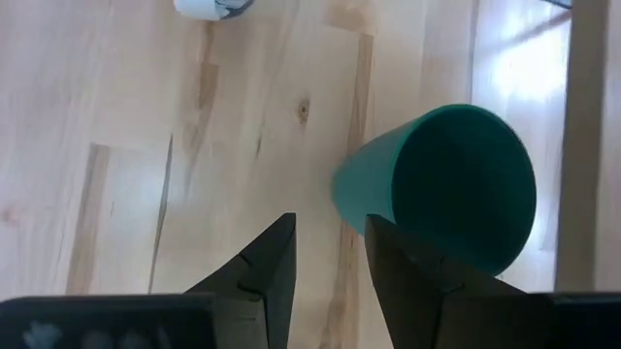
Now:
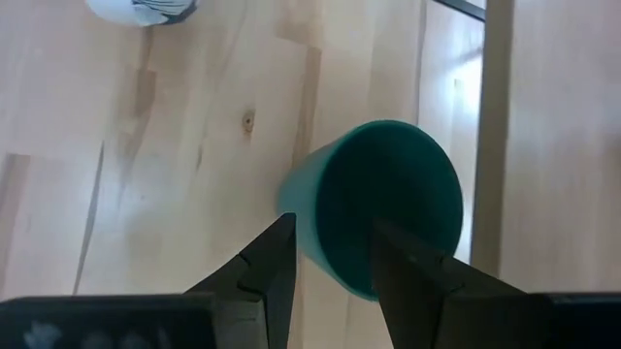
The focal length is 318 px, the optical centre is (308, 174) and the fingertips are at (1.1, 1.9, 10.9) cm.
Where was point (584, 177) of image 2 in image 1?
out of view
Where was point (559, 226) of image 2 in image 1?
out of view
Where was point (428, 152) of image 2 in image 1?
[501, 137]
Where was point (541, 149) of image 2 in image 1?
out of view
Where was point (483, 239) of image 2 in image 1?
[572, 237]
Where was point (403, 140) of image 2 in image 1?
[475, 124]
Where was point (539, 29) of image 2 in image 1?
out of view
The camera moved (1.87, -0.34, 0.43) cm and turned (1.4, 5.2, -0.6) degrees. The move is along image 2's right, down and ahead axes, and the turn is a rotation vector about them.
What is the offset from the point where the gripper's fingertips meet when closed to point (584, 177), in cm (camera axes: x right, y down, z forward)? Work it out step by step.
Match in image 1: out of view, so can't triangulate
Depth ~ 11.6 cm
Right of the camera = (x - centre x) * depth / focal length = (584 - 308) * 11.6 / 318 = 10.1 cm
Down from the camera = (y - centre y) * depth / focal length = (177 - 174) * 11.6 / 318 = 0.1 cm
From the fingertips = (right, down, depth) - fingertips = (10.1, 0.1, 11.6) - (1.1, 1.9, 10.9) = (9.0, -1.8, 0.7) cm
Between the fingers? no
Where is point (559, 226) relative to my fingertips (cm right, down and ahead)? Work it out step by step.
Match in image 1: out of view, so can't triangulate
Depth ~ 11.0 cm
Right of the camera = (x - centre x) * depth / focal length = (559 - 308) * 11.0 / 318 = 8.7 cm
Down from the camera = (y - centre y) * depth / focal length = (226 - 174) * 11.0 / 318 = 1.8 cm
From the fingertips = (right, down, depth) - fingertips = (8.7, 1.8, 11.0) - (1.1, 1.9, 10.9) = (7.6, -0.1, 0.1) cm
Between the fingers? no
